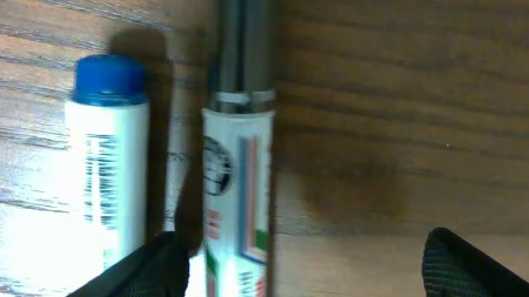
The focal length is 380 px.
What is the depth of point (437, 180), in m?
0.10
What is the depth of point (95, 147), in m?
0.08
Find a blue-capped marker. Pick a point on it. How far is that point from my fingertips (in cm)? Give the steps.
Where the fingertips would meet: pixel (301, 257), depth ≈ 9.5 cm
Blue-capped marker: pixel (108, 103), depth ≈ 7.6 cm
Forward = object depth - fingertip depth = 7.6 - 9.5 = -1.9 cm
Right of the fingertips ≈ -3.8 cm
Down from the fingertips ≈ -3.8 cm
Distance = √(forward² + right² + down²) = √((-1.9)² + (-3.8)² + (-3.8)²) = 5.7 cm
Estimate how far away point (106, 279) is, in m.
0.07
